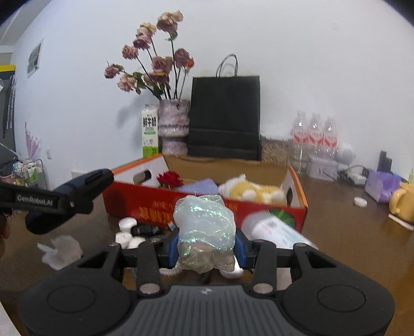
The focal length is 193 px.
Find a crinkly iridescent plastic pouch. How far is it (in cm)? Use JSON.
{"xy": [204, 222], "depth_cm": 13.1}
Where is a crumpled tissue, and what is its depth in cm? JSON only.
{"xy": [60, 251], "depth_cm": 17.2}
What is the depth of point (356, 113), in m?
0.570
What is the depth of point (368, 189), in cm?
45.1
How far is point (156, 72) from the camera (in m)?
0.564
